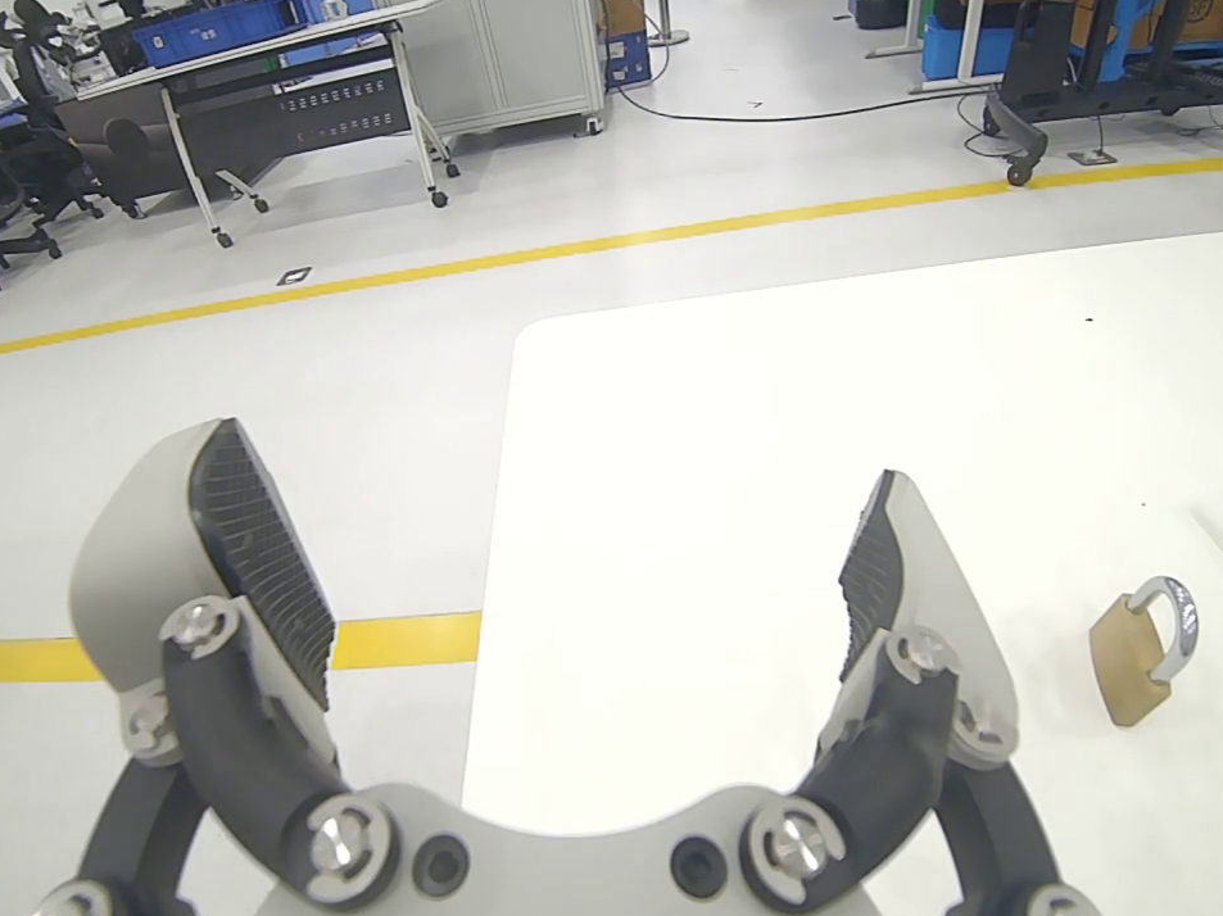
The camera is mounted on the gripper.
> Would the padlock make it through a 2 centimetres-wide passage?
No
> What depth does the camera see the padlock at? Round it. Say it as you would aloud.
Twenty-three centimetres
